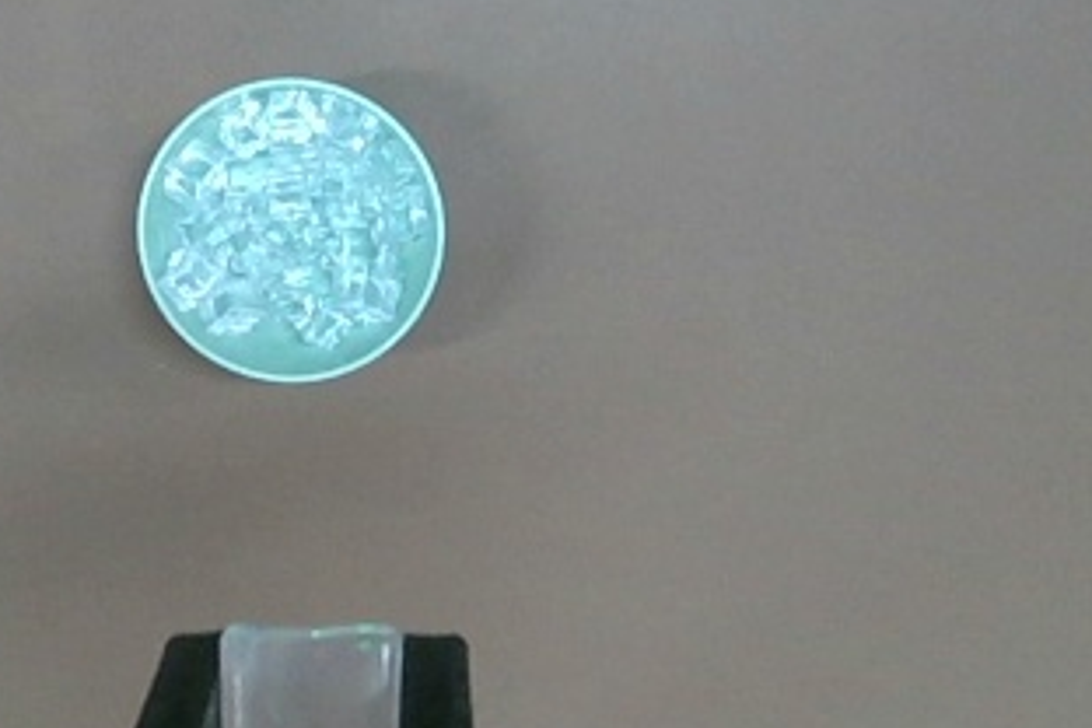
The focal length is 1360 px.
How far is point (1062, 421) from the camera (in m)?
0.657
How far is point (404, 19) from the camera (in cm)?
63.3
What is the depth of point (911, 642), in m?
0.671
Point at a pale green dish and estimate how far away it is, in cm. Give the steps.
Location: (274, 351)
Edge pixels: (138, 229), (442, 229)
Apparent size = 442 - 138 = 304 px
Actual size ≈ 13.4 cm
Depth = focal length × actual size / apparent size = 1360 × 13.4 / 304 = 59.9 cm
